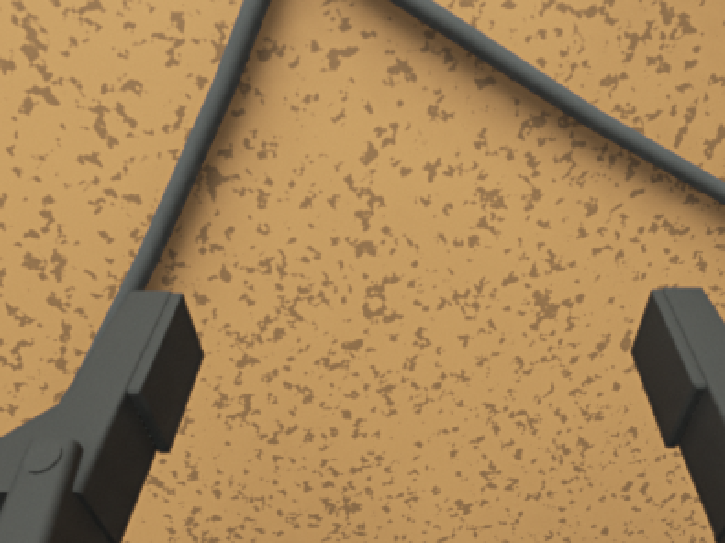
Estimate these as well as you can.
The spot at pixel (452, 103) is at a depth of 15.4 cm.
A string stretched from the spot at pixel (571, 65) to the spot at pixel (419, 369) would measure 10.1 cm.
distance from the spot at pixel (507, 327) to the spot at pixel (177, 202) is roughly 10.3 cm
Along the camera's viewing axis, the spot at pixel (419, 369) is 18.8 cm out.
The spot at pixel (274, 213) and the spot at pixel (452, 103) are 5.7 cm apart.
